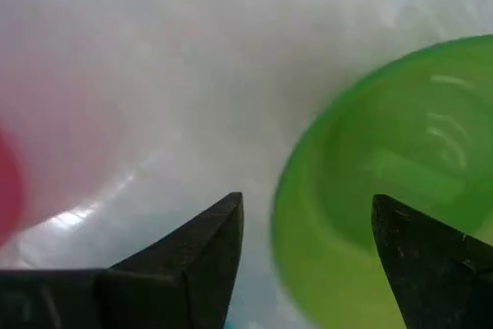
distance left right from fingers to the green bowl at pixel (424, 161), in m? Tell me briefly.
Close to 0.057 meters to the right.
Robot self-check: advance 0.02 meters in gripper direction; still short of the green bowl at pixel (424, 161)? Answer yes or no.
Yes.
